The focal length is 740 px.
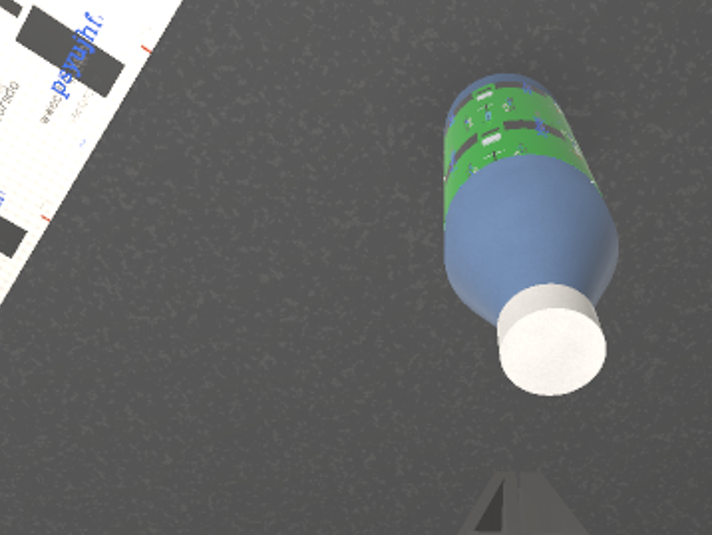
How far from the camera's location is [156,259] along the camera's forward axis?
0.429m

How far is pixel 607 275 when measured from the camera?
0.785 feet

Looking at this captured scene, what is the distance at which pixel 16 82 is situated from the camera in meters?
1.233

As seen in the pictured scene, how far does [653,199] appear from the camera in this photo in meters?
0.378

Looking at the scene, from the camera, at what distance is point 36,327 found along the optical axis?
460 mm

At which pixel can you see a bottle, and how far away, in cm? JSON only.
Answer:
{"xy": [528, 231], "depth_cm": 22.7}

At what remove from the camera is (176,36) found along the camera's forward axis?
14.38 inches

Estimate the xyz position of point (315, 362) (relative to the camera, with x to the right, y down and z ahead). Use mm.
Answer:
(-23, 56, 454)

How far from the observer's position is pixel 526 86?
0.336 metres

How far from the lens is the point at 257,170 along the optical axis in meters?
0.395

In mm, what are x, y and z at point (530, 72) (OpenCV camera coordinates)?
(86, -97, 352)
